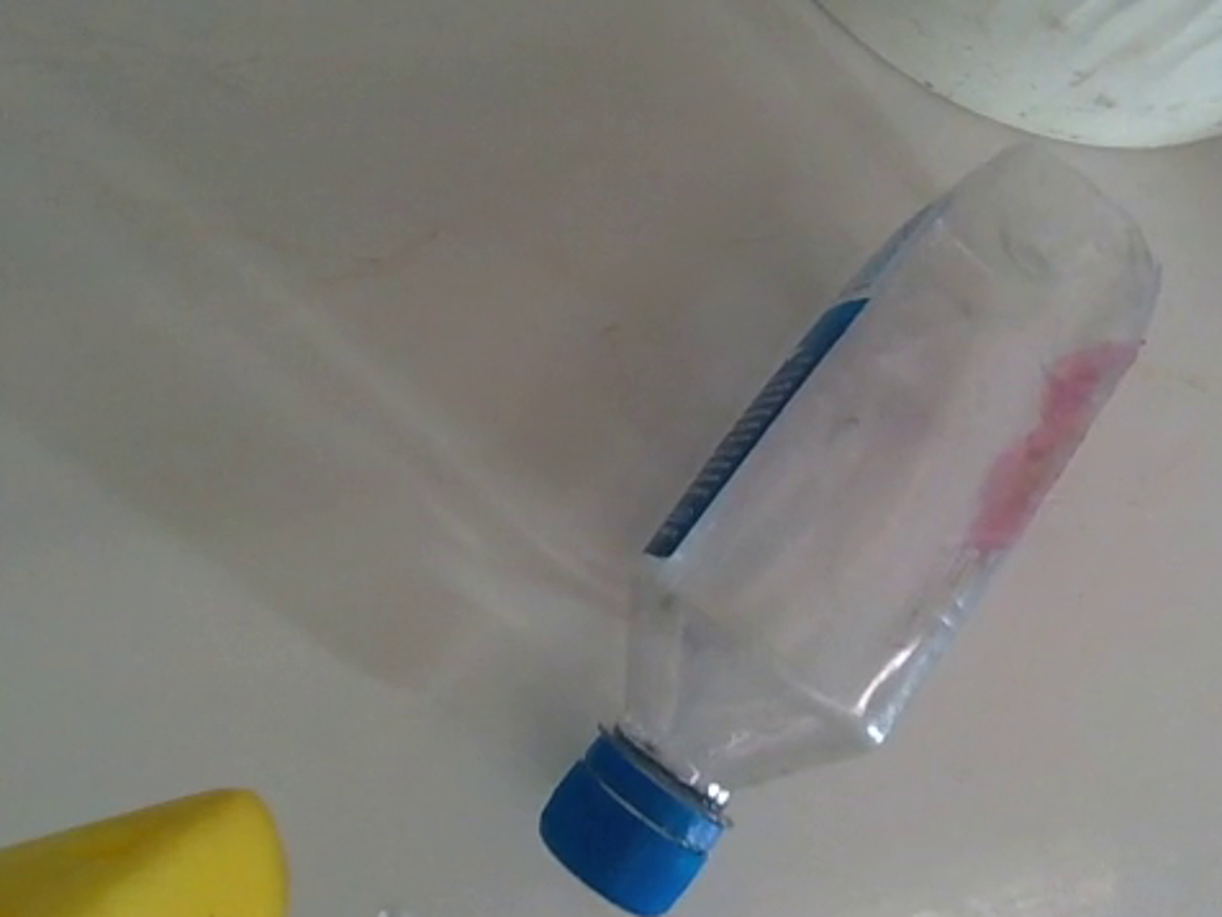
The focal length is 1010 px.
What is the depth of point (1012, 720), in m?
0.24
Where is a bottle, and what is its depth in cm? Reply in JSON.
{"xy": [812, 571], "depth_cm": 18.2}
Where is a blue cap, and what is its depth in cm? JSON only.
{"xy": [625, 825], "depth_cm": 17.6}
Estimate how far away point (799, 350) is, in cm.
20.1
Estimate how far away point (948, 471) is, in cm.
19.2
